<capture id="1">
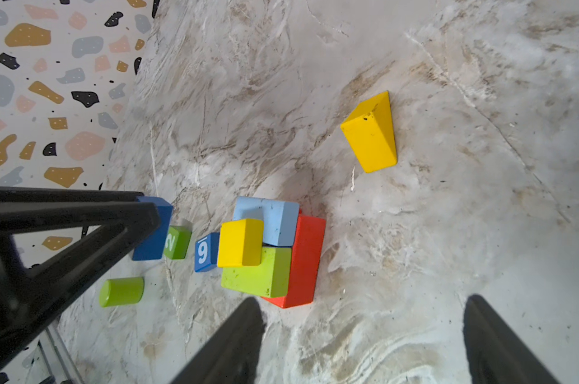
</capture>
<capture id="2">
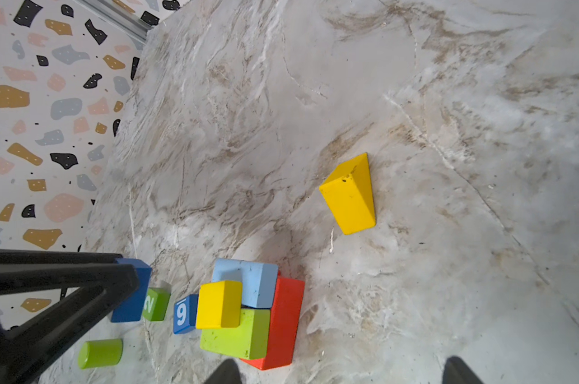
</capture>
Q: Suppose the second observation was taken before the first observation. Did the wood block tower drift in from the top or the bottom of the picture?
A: the bottom
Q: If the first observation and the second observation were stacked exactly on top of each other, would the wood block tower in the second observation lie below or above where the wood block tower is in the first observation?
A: below
